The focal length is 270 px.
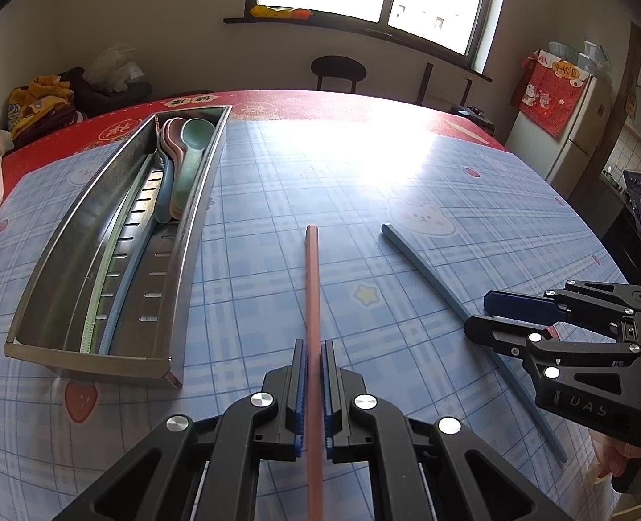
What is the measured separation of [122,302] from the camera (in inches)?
4.97

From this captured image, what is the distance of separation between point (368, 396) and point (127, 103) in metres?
1.073

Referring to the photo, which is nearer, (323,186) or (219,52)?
(323,186)

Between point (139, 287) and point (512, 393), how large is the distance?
0.235m

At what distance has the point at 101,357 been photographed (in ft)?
0.231

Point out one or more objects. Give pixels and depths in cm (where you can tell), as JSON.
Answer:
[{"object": "blue chopstick", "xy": [431, 280], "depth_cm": 17.3}, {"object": "fridge", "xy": [582, 124]}, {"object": "pink chopstick", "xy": [314, 289], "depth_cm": 15.3}, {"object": "steel utensil tray", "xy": [34, 338]}, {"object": "stool", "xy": [338, 70], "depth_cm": 99.5}]

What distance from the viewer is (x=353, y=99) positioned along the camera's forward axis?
488 millimetres

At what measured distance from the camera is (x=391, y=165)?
11.38 inches

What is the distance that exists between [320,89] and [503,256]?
3.791ft

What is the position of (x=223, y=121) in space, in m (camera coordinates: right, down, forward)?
(-0.088, -0.129, 0.219)

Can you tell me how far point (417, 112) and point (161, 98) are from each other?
102.8 centimetres

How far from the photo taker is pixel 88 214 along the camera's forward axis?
13.4cm

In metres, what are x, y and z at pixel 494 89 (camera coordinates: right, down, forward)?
(1.154, -1.154, 1.290)

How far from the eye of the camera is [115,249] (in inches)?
5.95

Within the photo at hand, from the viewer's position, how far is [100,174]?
14.6cm

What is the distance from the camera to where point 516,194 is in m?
0.328

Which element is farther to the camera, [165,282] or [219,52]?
[219,52]

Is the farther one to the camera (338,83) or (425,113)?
(338,83)
